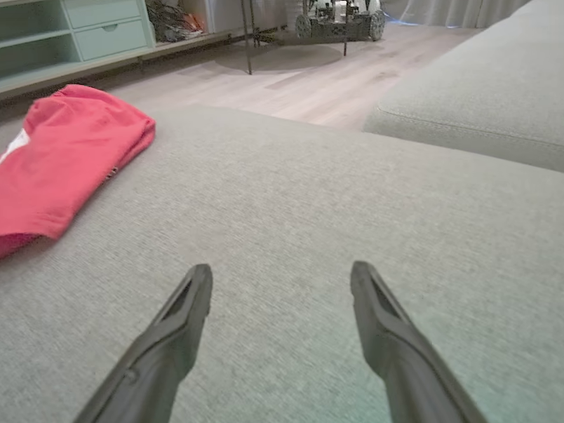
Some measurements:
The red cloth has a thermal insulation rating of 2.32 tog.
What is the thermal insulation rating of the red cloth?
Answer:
The red cloth is rated at 2.32 tog.
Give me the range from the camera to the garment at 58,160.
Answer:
Close to 10.7 inches.
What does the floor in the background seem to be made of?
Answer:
Wood or wood-look boards
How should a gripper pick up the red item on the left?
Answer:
Pinch a fold and lift gently
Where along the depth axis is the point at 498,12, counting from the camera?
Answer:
I'd say 116.2 inches.
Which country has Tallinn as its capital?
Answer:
Estonia
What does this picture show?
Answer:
A gripper's two dark fingers reach over a grey upholstered surface with a folded red cloth on it, in a room with a wooden floor and a pale green cabinet.
